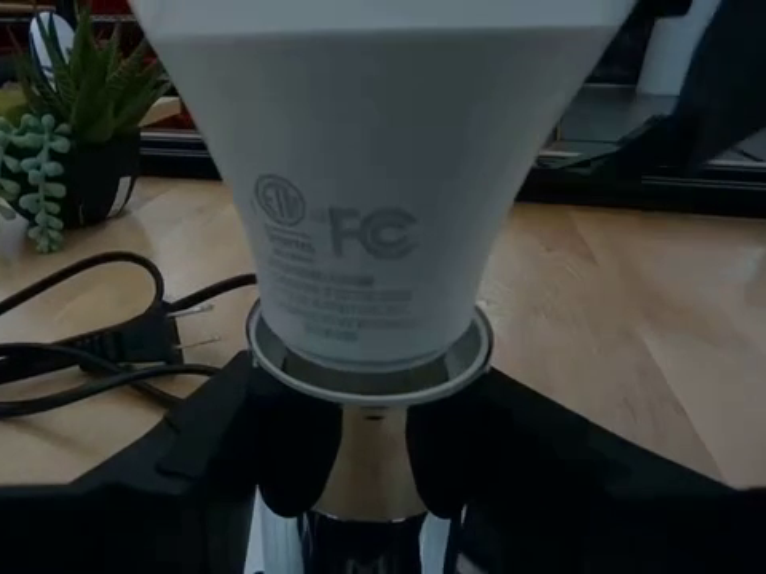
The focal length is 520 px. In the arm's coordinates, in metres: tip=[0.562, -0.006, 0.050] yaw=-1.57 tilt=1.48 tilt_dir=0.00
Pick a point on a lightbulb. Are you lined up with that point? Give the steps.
Lightbulb: at (379, 106)
Where the gripper would land if lowered vertically: (347, 560)
Gap right in the picture ≈ -0.005 m (measured parallel to the ground, though from here the point appears right of the landing spot)
Gap up in the picture ≈ -0.037 m (measured parallel to the ground, though from here the point appears above the landing spot)
Picture right, in the arm's axes = (cos(yaw), sin(yaw)) = (cos(-1.57), sin(-1.57)) = (0.001, -1.000)
Picture up, in the arm's axes = (-sin(yaw), cos(yaw)) = (1.000, 0.001)
Move = gap right · picture right + gap up · picture up = -0.005 · (0.001, -1.000) + (-0.037) · (1.000, 0.001) = (-0.037, 0.005) m
New position = tip + move = (0.562, -0.006) + (-0.037, 0.005) = (0.525, -0.001) m
Distance to move = √((-0.037)² + 0.005²) = 0.037 m
Lined up (within 0.02 m)? 0.037 ≥ 0.02, so no
